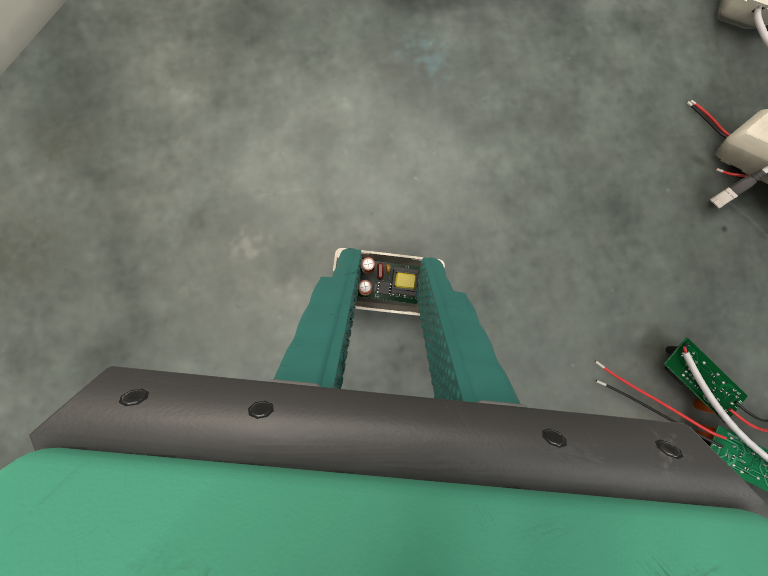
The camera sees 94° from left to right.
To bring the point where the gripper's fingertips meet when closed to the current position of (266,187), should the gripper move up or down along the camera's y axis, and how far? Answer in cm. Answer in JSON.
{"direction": "up", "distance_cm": 5.7}

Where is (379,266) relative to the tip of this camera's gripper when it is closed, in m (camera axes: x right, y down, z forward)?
(-0.006, -0.004, 0.006)

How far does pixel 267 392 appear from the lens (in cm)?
7.5

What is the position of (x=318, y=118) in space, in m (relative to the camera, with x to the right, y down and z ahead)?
(-0.044, -0.115, 0.245)

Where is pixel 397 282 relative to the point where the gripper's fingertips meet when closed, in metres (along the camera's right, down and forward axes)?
(0.004, 0.006, -0.001)

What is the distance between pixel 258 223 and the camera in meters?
0.235

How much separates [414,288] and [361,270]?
1.39 inches

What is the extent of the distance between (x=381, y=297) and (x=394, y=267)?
0.022 metres

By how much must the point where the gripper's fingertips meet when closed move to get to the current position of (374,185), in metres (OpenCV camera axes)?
(-0.010, -0.060, 0.034)

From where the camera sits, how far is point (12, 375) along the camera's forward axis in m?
0.217

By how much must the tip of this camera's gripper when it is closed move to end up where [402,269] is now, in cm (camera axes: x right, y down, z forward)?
(0.8, -0.2, 0.4)

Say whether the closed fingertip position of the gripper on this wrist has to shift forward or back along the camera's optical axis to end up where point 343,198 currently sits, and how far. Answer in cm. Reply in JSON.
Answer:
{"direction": "forward", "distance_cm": 3.2}

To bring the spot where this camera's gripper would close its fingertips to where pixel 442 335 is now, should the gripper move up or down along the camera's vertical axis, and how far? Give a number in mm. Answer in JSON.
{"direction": "down", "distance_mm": 26}

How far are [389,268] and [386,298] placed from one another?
0.063ft

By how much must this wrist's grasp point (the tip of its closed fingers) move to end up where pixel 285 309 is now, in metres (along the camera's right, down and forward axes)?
(-0.066, 0.023, 0.022)

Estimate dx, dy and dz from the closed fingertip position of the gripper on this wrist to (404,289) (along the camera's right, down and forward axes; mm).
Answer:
(9, 10, 0)

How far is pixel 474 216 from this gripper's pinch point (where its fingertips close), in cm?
7.9

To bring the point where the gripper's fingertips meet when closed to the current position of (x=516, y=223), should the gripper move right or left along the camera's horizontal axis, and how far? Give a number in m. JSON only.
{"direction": "right", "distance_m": 0.087}

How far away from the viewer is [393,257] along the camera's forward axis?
219mm

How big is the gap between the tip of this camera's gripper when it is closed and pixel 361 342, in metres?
0.052
